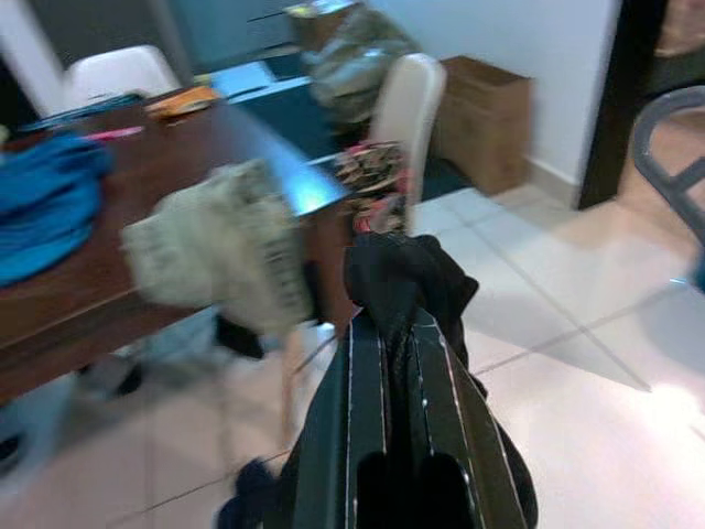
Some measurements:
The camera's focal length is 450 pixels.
1. How far off is point x=58, y=230 from whoever took this picture?
The camera is 0.533 metres from point x=58, y=230.
2. how far away is point x=61, y=190 from point x=220, y=300
Estimated: 0.296 metres.
3. Work out how far point x=132, y=287 is from the camera's viewpoint.
Point x=132, y=287 sits about 0.457 metres away.
4. What is the distance between the camera and point x=380, y=349?
It's 0.084 metres away.
